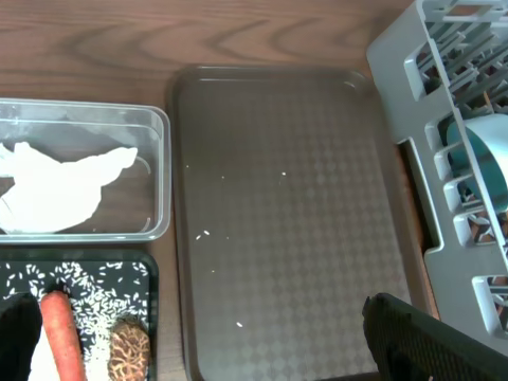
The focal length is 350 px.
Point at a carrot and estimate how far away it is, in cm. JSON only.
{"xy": [58, 333], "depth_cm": 33.3}
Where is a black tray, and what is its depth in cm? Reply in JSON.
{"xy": [132, 273], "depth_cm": 38.5}
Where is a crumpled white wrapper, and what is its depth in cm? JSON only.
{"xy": [54, 185], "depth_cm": 37.9}
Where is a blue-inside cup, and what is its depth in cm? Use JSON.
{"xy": [497, 159], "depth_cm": 35.6}
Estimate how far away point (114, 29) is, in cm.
47.1
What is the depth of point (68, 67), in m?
0.445
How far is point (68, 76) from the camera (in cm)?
44.1
